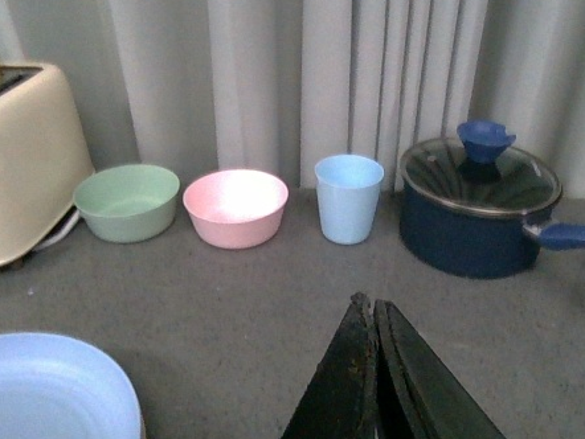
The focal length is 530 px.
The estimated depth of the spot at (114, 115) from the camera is 27.9 inches.
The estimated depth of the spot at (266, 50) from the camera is 23.9 inches.
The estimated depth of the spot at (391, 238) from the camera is 23.7 inches.
